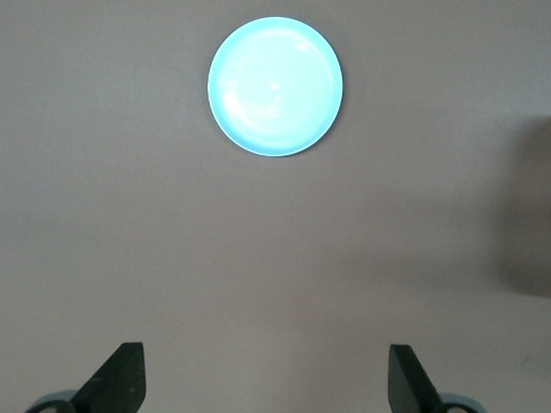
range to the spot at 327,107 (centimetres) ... 57
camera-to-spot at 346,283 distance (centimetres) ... 62
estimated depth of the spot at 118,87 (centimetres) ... 61
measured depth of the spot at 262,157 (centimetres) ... 60
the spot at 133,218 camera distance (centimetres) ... 64
